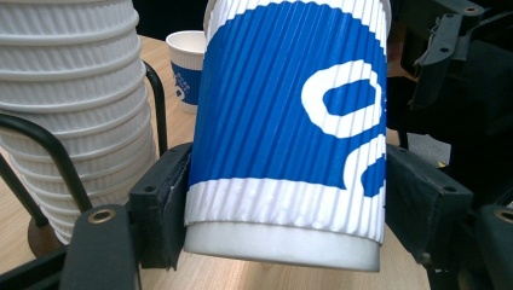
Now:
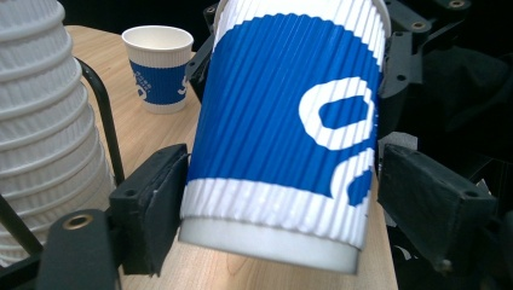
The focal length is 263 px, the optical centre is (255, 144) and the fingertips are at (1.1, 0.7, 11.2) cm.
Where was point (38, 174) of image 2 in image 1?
[106, 159]
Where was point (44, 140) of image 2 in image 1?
[114, 129]
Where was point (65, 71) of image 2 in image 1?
[136, 69]
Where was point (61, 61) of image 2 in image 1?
[133, 59]
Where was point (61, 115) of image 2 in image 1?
[129, 107]
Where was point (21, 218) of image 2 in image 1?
[89, 197]
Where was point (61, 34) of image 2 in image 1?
[135, 36]
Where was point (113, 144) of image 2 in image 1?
[163, 136]
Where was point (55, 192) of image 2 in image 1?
[116, 177]
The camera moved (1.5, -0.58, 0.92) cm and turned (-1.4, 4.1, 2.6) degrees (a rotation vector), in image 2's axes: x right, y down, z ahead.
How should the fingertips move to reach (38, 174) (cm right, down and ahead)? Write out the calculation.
Match in image 1: (106, 159)
Lens distortion: small
Corrected for the turn = (106, 159) rotated by (1.4, -4.1, -2.6) degrees = (81, 161)
Parallax in x = 81 − 38 = 43 px
Pixels from centre = 81 − 255 = -174 px
Depth = (focal length × move right − pixels from centre × move ahead) ÷ parallax = (263 × 1.5 − (-174) × 0.92) ÷ 43 = (394.5 − (-160.08)) ÷ 43 = 554.58 ÷ 43 = 12.9 cm
Right of the camera ≈ -10.8 cm
Down from the camera ≈ 1.5 cm
From the fingertips = (right, down, depth) − fingertips = (-10.8, 1.5, 12.9) − (1.1, 0.7, 11.2) = (-11.9, 0.8, 1.7) cm
Between the fingers? no
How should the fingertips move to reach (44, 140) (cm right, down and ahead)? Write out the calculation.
Match in image 1: (114, 129)
Lens distortion: small
Corrected for the turn = (114, 129) rotated by (1.4, -4.1, -2.6) degrees = (88, 129)
Parallax in x = 88 − 44 = 44 px
Pixels from centre = 88 − 255 = -167 px
Depth = (focal length × move right − pixels from centre × move ahead) ÷ parallax = (263 × 1.5 − (-167) × 0.92) ÷ 44 = (394.5 − (-153.64)) ÷ 44 = 548.14 ÷ 44 = 12.5 cm
Right of the camera ≈ -10.2 cm
Down from the camera ≈ -0.2 cm
From the fingertips = (right, down, depth) − fingertips = (-10.2, -0.2, 12.5) − (1.1, 0.7, 11.2) = (-11.3, -0.9, 1.3) cm
Between the fingers? no
